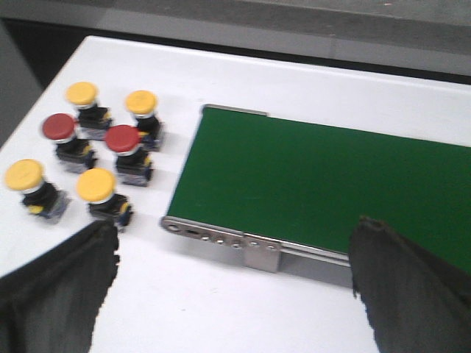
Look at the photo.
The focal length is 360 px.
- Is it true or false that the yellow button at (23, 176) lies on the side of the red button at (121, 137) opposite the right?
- true
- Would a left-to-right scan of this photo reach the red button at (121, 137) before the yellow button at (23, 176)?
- no
